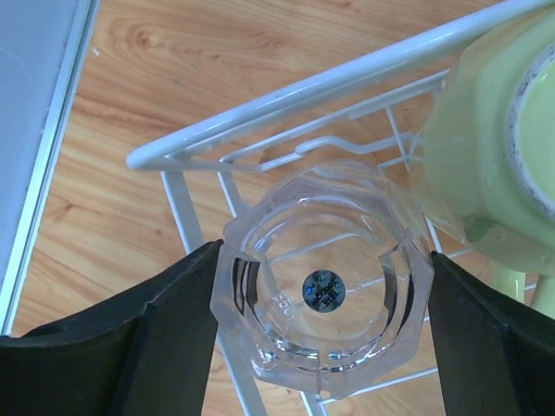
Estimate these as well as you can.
Tell me how much farther the gripper must advance to line up with the dish rack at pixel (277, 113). Answer in a sentence.
The approach-axis offset between the TCP and the dish rack is 1.5 cm.
I'm aiming for the yellow-green mug: left or right from here? Answer in a sentence.
The lateral correction needed for the yellow-green mug is to the right.
Would the gripper have to move left or right to meet the dish rack? Answer in a sentence.
In the photo, the dish rack is found to the left of the gripper.
